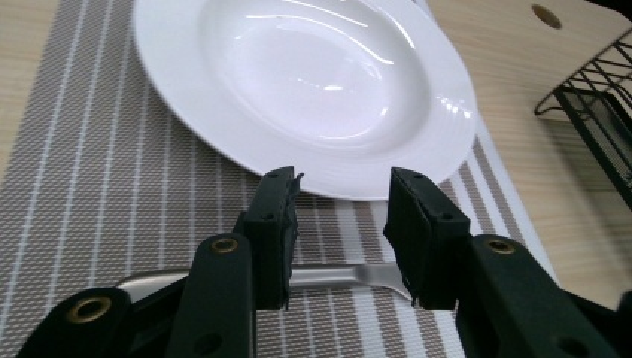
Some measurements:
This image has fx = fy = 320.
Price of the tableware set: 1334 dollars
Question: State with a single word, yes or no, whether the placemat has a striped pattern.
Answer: Yes

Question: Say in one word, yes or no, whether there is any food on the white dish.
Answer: No

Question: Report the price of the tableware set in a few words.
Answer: 1334 dollars

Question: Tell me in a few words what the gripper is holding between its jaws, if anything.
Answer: Nothing, the jaws are open

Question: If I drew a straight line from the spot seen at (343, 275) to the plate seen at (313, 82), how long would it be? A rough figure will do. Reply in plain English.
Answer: 128 millimetres

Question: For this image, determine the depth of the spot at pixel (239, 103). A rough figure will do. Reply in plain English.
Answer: The depth is 182 millimetres.

